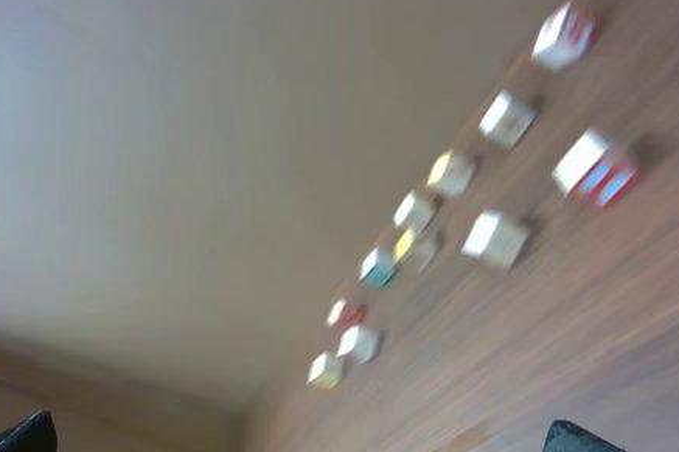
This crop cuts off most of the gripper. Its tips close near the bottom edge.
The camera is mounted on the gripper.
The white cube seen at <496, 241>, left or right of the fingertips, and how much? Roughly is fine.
15 cm right
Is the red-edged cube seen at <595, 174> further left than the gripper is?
No
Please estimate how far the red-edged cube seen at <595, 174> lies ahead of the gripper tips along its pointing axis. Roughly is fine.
23 cm
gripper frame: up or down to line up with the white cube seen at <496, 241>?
Down
